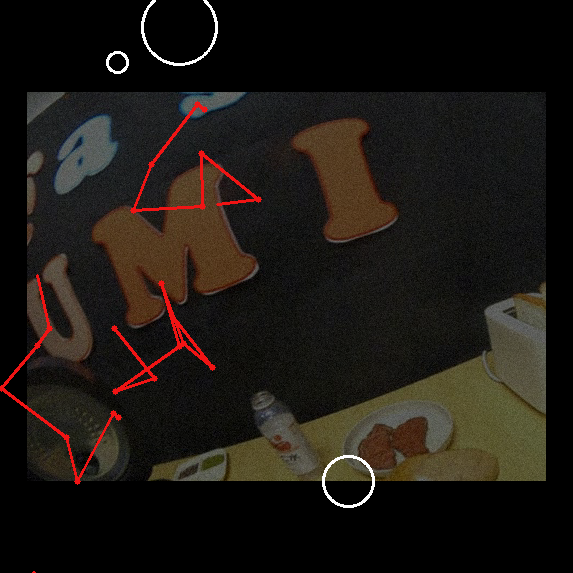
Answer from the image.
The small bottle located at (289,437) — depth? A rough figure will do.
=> 50 centimetres
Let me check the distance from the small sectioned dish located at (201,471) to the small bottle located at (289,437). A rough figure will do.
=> 35 centimetres
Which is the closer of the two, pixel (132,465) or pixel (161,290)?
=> pixel (132,465)
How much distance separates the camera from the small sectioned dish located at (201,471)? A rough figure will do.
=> 69 centimetres
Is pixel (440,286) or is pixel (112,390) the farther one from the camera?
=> pixel (112,390)
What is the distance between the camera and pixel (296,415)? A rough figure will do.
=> 78 centimetres
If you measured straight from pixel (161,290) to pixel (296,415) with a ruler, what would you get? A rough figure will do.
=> 46 centimetres
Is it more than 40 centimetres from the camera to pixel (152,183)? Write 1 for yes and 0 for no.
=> 1
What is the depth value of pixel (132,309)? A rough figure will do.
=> 79 centimetres
